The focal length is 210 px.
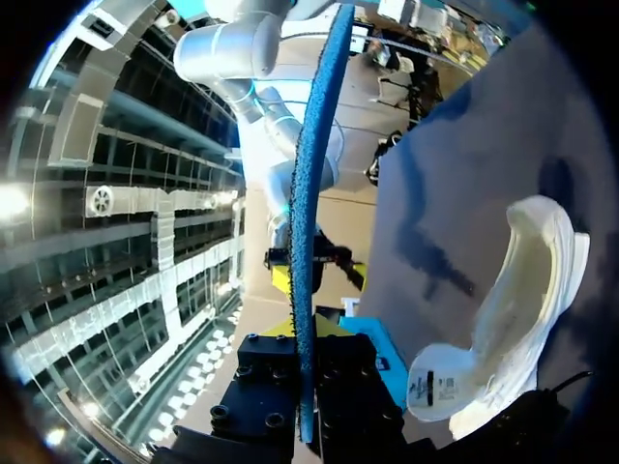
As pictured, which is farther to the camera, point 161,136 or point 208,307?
point 208,307

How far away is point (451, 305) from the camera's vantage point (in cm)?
29.4

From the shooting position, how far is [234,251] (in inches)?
271.17

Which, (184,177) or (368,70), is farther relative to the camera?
(184,177)

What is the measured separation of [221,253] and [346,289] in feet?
16.436

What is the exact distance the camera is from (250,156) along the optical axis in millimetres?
1765

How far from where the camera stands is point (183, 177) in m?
4.774

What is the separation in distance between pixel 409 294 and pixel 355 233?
6.177ft

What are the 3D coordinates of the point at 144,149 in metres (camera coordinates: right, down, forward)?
(-3.815, -2.051, 3.321)

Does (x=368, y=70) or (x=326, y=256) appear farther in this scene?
(x=368, y=70)

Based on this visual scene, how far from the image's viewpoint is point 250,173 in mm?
1912

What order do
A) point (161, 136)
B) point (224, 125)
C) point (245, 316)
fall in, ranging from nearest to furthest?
point (245, 316), point (161, 136), point (224, 125)

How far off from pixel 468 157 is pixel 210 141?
606.3 cm

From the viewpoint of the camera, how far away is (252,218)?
238.7 cm

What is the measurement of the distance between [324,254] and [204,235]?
666.9 centimetres

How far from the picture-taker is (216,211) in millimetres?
6270

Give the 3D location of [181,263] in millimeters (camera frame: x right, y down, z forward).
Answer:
(-3359, 708, 4682)

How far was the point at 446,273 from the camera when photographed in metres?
0.332

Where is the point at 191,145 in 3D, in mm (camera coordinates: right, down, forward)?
(-3303, -2614, 4755)

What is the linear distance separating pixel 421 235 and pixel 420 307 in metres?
0.180

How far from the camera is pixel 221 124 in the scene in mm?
5400

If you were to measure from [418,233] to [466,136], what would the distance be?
0.922 ft

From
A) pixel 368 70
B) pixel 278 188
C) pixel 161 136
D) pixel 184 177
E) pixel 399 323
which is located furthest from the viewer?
pixel 184 177
